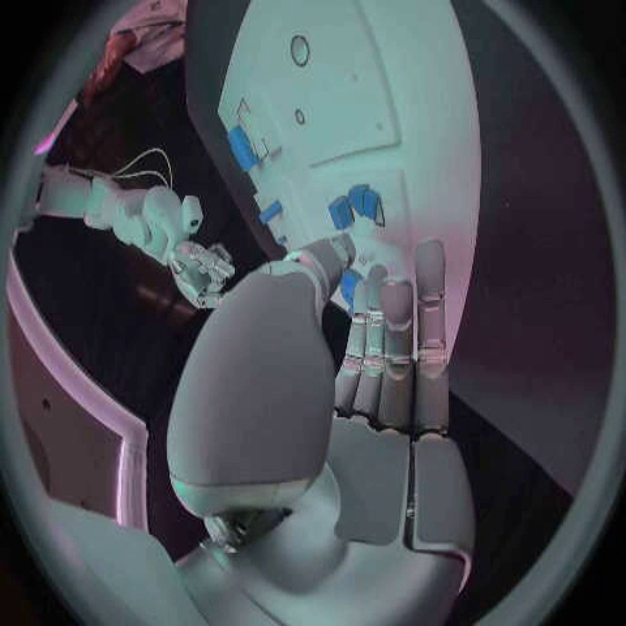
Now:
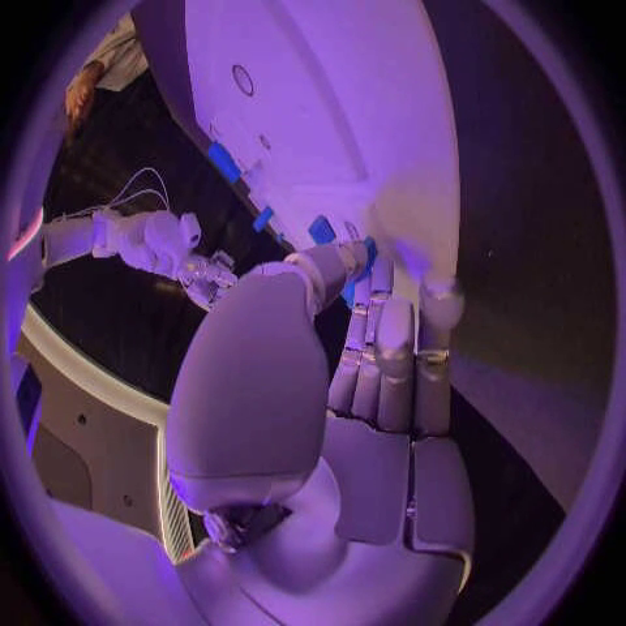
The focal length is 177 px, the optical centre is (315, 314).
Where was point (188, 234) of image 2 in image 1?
[188, 216]
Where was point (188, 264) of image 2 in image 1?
[183, 246]
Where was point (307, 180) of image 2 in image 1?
[335, 156]
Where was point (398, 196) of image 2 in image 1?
[428, 160]
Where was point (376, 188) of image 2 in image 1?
[408, 155]
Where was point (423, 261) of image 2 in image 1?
[445, 227]
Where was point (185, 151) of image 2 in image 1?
[193, 150]
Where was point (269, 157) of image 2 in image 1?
[297, 137]
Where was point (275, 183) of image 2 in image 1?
[294, 169]
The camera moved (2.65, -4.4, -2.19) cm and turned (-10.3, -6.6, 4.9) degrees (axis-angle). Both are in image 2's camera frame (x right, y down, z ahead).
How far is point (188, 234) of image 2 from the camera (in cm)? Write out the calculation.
Same point in image 1: (188, 216)
Lens distortion: too large to triangulate
Estimated depth ~ 26.0 cm
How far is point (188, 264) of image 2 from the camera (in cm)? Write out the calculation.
Same point in image 1: (183, 246)
Lens distortion: too large to triangulate
Estimated depth ~ 27.6 cm
